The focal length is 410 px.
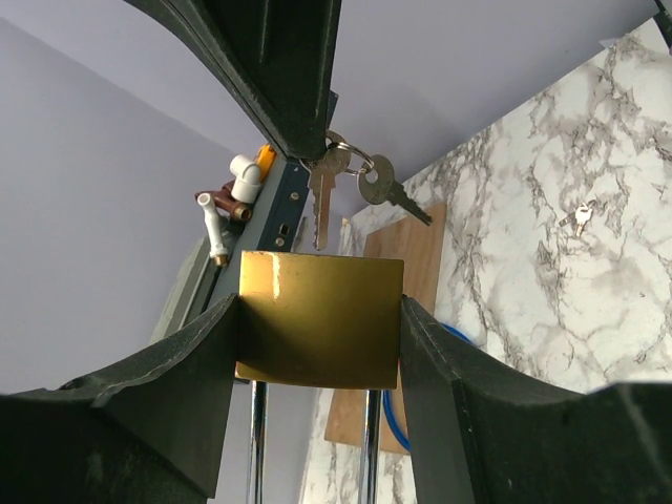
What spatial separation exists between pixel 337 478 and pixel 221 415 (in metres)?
0.672

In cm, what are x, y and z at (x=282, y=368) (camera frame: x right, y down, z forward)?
(-1.9, 3.7, 13.9)

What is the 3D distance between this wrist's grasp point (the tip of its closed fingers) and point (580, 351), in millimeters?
434

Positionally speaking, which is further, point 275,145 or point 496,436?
point 275,145

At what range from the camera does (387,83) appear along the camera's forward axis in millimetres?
772

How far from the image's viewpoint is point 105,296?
2.222ft

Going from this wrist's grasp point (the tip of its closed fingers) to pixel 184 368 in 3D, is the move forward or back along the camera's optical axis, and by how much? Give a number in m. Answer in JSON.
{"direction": "back", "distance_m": 0.062}

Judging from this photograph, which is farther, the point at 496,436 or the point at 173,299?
the point at 173,299

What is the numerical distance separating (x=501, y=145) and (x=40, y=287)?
2.614 feet

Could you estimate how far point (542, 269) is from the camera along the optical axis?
55.3cm

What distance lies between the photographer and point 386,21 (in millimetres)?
677

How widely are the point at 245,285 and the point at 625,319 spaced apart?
0.462 meters

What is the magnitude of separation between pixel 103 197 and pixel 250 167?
0.318 meters

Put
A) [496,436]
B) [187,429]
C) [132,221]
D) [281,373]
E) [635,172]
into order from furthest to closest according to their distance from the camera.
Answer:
[132,221], [635,172], [281,373], [187,429], [496,436]

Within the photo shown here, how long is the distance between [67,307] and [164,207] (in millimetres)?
247

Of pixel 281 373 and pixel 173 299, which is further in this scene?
pixel 173 299

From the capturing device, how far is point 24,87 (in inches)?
28.67

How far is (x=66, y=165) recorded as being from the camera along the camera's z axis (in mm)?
718

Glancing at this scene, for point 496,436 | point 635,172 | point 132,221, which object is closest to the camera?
point 496,436

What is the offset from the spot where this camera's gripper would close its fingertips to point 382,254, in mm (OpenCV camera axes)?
(99, -24, 718)

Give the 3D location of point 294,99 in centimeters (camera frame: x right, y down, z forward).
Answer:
(-1.5, -5.4, 14.1)

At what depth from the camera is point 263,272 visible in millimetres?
141

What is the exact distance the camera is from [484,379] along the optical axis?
0.252ft

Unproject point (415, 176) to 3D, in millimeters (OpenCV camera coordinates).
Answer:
(170, -178, 915)

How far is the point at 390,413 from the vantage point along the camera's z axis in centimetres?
63.1

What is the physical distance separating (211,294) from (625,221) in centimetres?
56.8

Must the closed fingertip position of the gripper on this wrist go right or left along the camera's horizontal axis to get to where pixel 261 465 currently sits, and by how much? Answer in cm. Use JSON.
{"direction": "left", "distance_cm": 2.1}
